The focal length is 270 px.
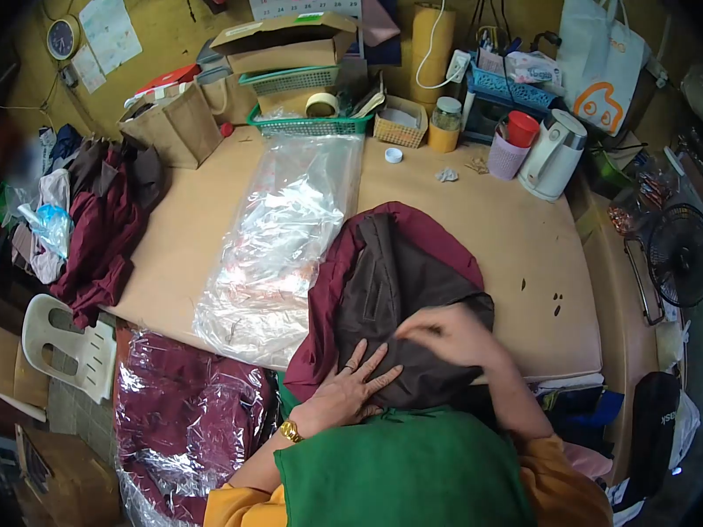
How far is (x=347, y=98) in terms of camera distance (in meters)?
0.62

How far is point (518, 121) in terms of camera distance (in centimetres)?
46.2

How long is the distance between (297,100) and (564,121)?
25.56 inches

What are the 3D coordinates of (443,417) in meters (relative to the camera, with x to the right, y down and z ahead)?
(0.109, 0.181, 0.267)

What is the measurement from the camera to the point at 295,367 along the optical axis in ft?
1.26

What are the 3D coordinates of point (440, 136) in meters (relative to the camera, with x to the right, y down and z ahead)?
(0.225, -0.325, 0.608)

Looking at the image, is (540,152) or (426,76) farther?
(426,76)

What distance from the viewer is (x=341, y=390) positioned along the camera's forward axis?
13.63 inches

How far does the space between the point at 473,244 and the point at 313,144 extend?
44.3 cm

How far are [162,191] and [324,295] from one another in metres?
0.57

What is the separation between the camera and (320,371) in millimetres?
374

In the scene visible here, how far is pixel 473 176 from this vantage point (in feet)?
1.93

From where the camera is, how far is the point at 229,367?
50.0 cm

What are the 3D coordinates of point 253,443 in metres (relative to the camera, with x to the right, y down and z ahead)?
(-0.182, 0.334, 0.395)

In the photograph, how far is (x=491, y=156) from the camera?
56.7cm

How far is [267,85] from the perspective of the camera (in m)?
0.53

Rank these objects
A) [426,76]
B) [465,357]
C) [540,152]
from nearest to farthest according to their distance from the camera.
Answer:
[465,357]
[540,152]
[426,76]

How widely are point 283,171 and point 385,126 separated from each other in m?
0.26

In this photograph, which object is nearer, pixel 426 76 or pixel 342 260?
pixel 342 260

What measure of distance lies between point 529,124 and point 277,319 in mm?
677

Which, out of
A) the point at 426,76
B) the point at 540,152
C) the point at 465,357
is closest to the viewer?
the point at 465,357

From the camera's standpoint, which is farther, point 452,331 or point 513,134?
point 513,134

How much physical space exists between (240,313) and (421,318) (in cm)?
32.1
